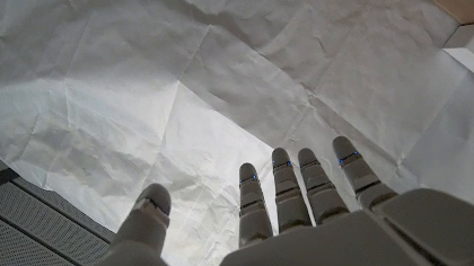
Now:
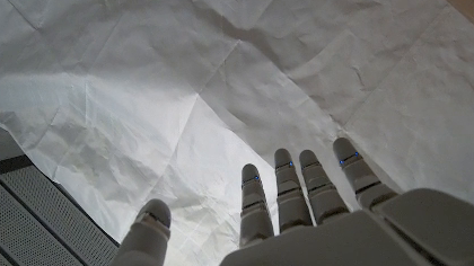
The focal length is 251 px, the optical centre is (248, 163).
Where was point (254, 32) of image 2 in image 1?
[223, 15]
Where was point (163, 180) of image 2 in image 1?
[155, 168]
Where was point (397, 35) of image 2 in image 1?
[349, 3]
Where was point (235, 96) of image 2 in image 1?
[214, 78]
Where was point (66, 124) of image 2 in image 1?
[48, 130]
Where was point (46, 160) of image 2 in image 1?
[34, 169]
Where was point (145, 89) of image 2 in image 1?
[126, 84]
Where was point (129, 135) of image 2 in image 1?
[115, 131]
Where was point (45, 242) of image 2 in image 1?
[39, 255]
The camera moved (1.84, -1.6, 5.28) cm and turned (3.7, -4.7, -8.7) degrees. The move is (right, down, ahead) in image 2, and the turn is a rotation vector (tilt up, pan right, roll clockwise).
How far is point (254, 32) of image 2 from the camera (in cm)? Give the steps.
Same point in image 1: (223, 15)
Lens distortion: small, but non-square pixels can throw off triangulation
Estimated depth ≈ 44.9 cm
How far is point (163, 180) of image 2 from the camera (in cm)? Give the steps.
Same point in image 1: (155, 168)
Lens distortion: small
Corrected for the turn = (155, 168) rotated by (-3.7, 4.7, 8.7) degrees = (177, 172)
Parallax in x = 177 - 163 = 14 px
Pixels from centre = 177 - 248 = -71 px
Depth = (focal length * move right - pixels from centre * move ahead) / parallax = (251 * 1.84 - (-71) * 5.28) / 14 = (461.84 - (-374.88)) / 14 = 836.72 / 14 = 59.8 cm
